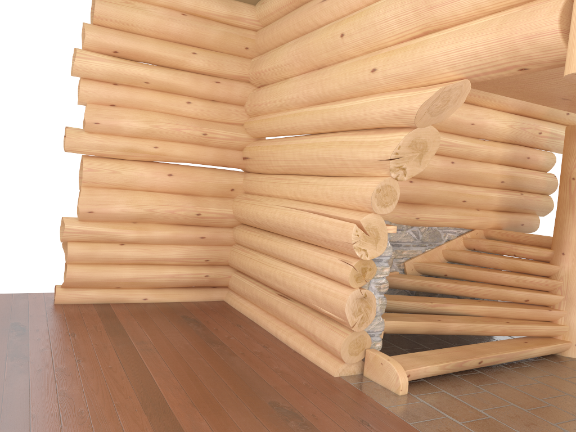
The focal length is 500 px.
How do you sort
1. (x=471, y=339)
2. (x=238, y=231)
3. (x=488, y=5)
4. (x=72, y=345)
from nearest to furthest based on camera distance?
(x=488, y=5)
(x=72, y=345)
(x=471, y=339)
(x=238, y=231)

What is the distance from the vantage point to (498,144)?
732 cm

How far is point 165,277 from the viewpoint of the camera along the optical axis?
23.2 feet

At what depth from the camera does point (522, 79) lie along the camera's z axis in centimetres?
478

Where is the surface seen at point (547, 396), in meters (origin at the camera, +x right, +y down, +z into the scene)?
(2.53, 1.76, 4.88)

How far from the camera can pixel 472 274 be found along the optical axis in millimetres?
6643

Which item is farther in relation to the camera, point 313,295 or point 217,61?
point 217,61

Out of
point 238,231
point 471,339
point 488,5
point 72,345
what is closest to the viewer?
point 488,5

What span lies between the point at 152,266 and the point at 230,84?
2.83m

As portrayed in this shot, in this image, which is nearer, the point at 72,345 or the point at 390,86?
the point at 390,86

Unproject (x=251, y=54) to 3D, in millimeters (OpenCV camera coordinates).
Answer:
(-533, -2375, 7325)

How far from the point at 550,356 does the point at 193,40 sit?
20.5 ft

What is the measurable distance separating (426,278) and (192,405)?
3786 millimetres

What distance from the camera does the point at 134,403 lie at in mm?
3932

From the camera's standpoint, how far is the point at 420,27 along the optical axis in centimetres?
423

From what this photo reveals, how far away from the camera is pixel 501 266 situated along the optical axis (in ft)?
22.1

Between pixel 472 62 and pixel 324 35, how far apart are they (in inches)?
85.8

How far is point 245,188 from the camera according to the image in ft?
24.4

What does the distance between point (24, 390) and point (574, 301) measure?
6154 mm

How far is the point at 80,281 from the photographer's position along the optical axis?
656 centimetres

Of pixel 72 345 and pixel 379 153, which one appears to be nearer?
pixel 379 153

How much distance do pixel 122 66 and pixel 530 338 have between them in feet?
20.4

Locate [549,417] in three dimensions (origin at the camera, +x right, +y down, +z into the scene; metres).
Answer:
(2.30, 1.77, 4.39)
